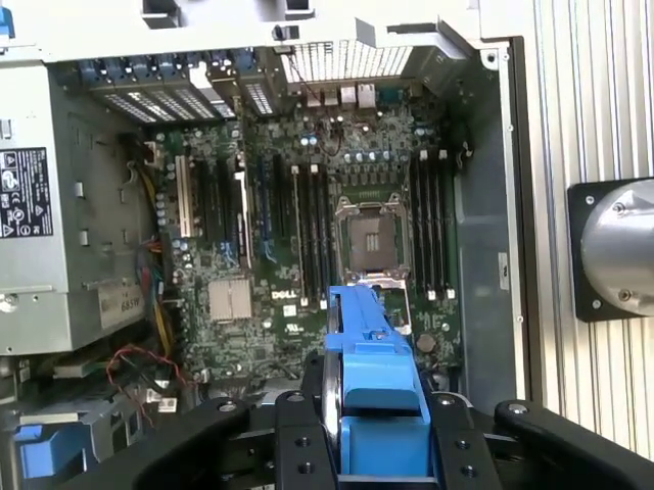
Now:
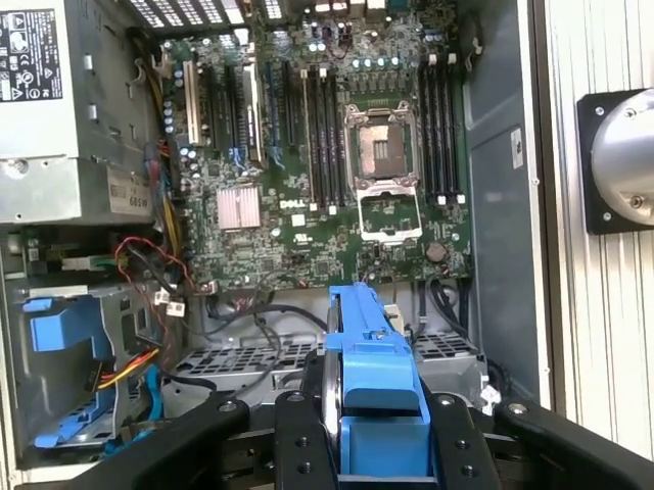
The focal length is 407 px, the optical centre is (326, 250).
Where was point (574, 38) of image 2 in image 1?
[565, 126]
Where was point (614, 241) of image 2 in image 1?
[604, 328]
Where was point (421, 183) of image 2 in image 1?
[412, 274]
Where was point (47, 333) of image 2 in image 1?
[37, 459]
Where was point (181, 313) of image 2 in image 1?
[173, 409]
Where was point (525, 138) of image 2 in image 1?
[511, 271]
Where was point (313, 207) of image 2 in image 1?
[304, 302]
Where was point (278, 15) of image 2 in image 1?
[269, 111]
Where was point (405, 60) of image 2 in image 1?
[396, 152]
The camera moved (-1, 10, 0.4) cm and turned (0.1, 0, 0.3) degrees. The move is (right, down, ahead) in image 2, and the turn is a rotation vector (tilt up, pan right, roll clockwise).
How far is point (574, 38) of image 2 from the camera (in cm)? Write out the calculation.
In image 1: (565, 126)
Lens distortion: small
Corrected for the turn = (565, 126) rotated by (-0.1, 0, -0.3) degrees = (564, 126)
Parallax in y = 126 - 38 = 88 px
Pixels from centre = 126 - 250 = -124 px
Depth = (focal length · move down - pixels from centre · move ahead) / parallax = (407 · 10 - (-124) · 0.4) / 88 = (4070 - (-49.6)) / 88 = 4119.6 / 88 = 46.8 cm
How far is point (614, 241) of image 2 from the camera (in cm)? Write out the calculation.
In image 1: (604, 328)
Lens distortion: small
Corrected for the turn = (604, 328) rotated by (-0.1, 0, -0.3) degrees = (604, 327)
Parallax in y = 327 - 241 = 86 px
Pixels from centre = 327 - 250 = 77 px
Depth = (focal length · move down - pixels from centre · move ahead) / parallax = (407 · 10 - 77 · 0.4) / 86 = (4070 - 30.8) / 86 = 4039.2 / 86 = 47.0 cm
